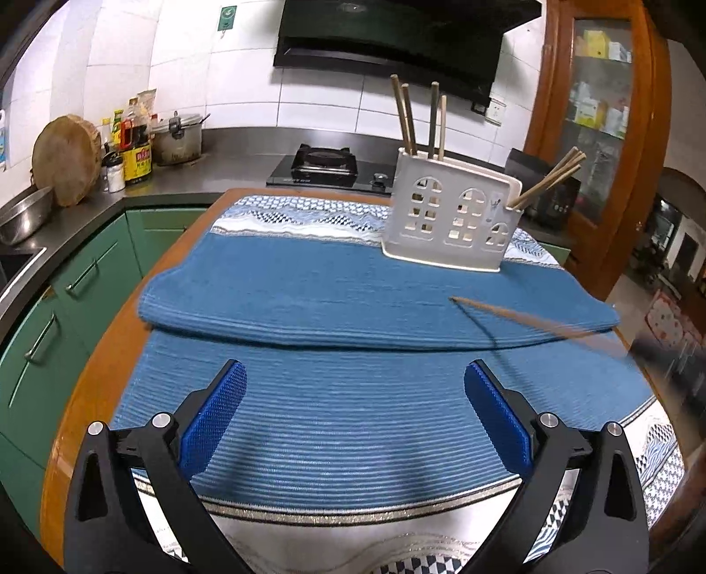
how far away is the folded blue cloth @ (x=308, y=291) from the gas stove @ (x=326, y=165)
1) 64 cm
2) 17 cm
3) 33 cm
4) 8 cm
1
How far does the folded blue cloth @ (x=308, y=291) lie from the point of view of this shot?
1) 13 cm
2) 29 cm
2
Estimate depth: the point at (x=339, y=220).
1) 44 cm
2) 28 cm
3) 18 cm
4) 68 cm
1
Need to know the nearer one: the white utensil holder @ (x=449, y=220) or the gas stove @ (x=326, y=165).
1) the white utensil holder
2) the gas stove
1
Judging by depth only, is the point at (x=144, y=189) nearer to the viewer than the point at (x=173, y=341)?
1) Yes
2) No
2
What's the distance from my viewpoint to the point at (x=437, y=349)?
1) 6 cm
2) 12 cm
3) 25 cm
3
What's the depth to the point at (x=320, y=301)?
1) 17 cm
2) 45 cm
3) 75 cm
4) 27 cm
4
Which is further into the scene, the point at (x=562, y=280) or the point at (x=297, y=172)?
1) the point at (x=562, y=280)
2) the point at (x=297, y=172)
2
